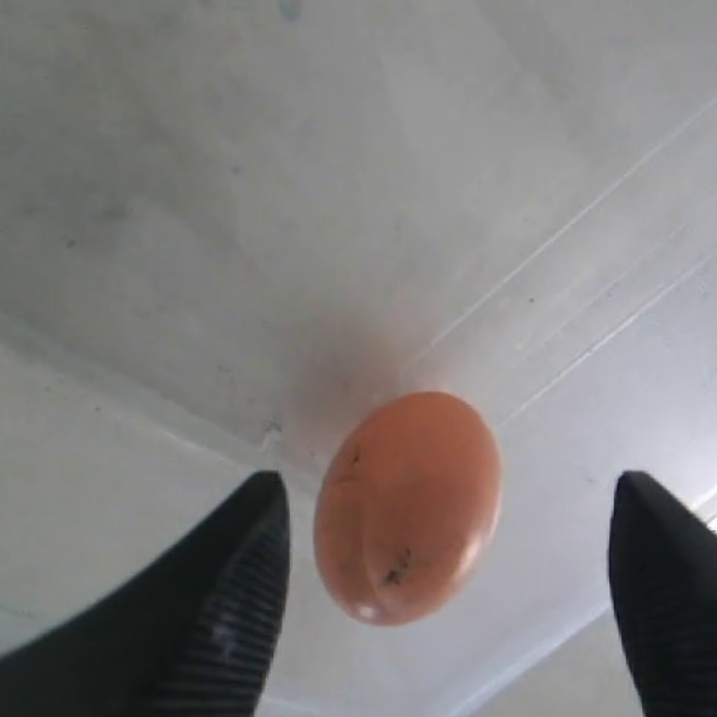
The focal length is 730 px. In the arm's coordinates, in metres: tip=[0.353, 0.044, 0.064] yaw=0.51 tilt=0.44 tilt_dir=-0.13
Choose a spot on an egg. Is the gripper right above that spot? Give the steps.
Egg: pixel (411, 507)
Where the gripper would land: (356, 305)
Gap right in the image ≈ 0.001 m
Gap up in the image ≈ -0.029 m
Image right, in the arm's axes = (cos(yaw), sin(yaw)) = (cos(0.51), sin(0.51)) = (0.873, 0.488)
Image up, in the arm's axes = (-sin(yaw), cos(yaw)) = (-0.488, 0.873)
Move = gap right × image right + gap up × image up = 0.001 × (0.873, 0.488) + (-0.029) × (-0.488, 0.873) = (0.015, -0.025) m
Goal = tip + move = (0.353, 0.044) + (0.015, -0.025) = (0.368, 0.019) m
Distance to move = √(0.015² + (-0.025)²) = 0.029 m
Lined up (within 0.02 m)? 0.029 ≥ 0.02, so no
